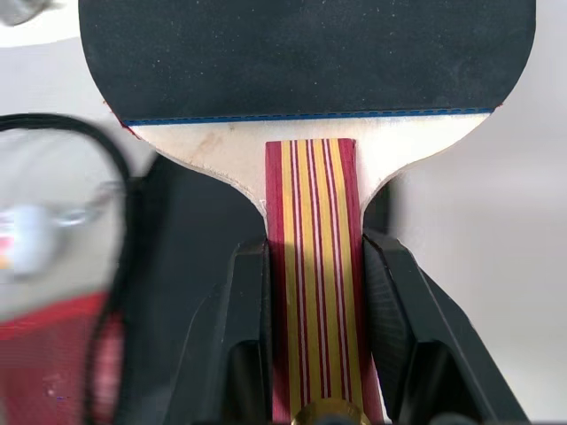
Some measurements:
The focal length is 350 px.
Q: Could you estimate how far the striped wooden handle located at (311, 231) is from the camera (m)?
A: 0.086
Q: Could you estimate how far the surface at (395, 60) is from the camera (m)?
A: 0.101
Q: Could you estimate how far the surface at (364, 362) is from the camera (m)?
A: 0.079
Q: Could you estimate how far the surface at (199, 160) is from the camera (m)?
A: 0.101
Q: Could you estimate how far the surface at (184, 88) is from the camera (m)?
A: 0.101
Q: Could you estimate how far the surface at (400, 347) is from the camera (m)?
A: 0.062
